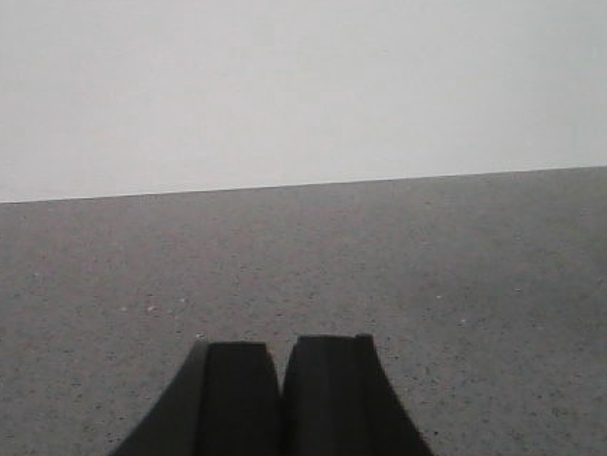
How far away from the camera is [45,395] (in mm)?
355

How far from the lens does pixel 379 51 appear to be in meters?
0.673

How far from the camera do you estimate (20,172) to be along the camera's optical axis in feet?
2.236

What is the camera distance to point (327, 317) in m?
0.427

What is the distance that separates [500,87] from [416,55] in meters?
0.091

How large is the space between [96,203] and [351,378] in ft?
1.964

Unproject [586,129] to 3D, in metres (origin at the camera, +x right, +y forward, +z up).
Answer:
(0.286, 0.718, 0.100)

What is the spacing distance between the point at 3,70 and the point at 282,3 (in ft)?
0.885

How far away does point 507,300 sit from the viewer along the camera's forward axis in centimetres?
44.2

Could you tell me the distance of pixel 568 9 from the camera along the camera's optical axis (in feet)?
2.216

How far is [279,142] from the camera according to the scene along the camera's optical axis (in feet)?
2.279

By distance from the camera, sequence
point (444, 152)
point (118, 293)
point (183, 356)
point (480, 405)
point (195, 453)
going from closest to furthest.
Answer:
1. point (195, 453)
2. point (480, 405)
3. point (183, 356)
4. point (118, 293)
5. point (444, 152)

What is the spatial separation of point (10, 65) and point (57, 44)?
0.049 m

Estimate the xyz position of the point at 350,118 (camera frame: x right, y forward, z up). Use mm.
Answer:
(46, 693, 109)

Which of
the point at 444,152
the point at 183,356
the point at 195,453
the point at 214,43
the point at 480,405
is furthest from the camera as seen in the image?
the point at 444,152

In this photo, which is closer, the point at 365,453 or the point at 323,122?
the point at 365,453

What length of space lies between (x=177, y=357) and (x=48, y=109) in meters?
0.375

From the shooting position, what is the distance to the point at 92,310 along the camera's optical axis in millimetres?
449

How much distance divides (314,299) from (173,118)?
304 millimetres

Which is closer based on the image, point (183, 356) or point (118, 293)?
point (183, 356)

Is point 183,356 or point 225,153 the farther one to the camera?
point 225,153

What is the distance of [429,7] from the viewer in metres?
0.663

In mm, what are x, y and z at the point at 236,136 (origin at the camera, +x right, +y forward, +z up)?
(-66, 688, 90)
